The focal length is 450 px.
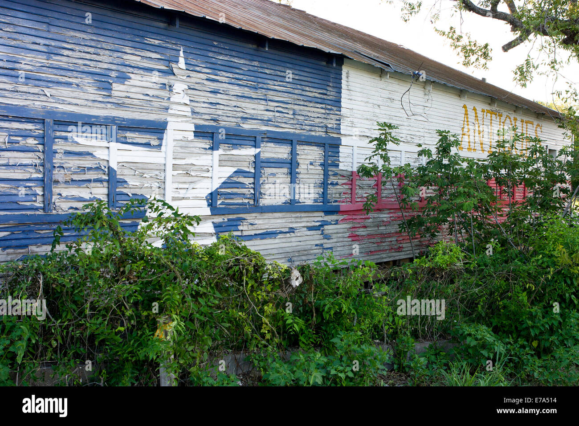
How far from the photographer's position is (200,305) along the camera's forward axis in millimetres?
4449

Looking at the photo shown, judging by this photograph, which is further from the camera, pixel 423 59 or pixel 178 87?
pixel 423 59

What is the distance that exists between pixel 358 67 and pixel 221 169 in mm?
4261

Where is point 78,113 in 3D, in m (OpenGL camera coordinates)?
(-2.87, 1.35, -6.18)

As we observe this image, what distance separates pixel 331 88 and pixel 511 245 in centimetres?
461

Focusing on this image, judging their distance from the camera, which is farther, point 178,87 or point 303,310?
point 178,87

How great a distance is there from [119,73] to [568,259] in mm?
6692

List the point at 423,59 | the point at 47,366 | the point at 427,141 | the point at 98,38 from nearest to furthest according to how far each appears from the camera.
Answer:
the point at 47,366 → the point at 98,38 → the point at 427,141 → the point at 423,59

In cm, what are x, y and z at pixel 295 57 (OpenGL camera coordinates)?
(12, 299, -875)

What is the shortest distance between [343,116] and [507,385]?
20.1 ft

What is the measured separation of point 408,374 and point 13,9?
6.74m

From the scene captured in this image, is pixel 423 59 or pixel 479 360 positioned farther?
pixel 423 59

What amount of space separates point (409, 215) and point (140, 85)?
7273mm

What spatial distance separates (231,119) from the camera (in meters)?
7.86

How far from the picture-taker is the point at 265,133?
8.30 metres

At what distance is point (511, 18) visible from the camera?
14562 millimetres

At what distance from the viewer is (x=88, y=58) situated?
6.31 meters

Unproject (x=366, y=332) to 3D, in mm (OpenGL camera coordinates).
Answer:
(904, -1407, -5352)

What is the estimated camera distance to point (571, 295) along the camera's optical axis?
6.11 m

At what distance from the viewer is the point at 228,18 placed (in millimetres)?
7703

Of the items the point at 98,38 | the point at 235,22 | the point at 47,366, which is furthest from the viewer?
the point at 235,22

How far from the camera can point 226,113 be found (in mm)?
7805
